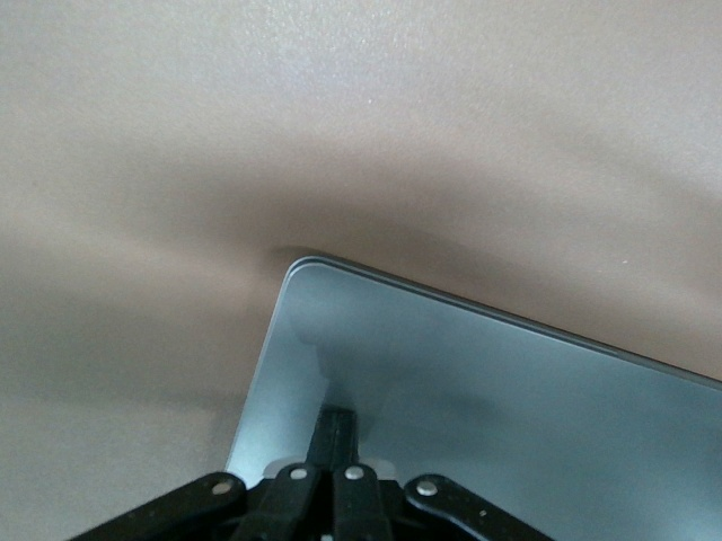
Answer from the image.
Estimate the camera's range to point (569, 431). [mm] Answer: 174 mm
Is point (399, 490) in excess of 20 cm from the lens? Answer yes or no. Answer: no
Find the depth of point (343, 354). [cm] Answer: 15.5 cm
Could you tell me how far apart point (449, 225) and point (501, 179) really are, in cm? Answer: 2.2 cm
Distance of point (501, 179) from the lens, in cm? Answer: 14.1 cm
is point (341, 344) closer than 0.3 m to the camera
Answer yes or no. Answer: yes
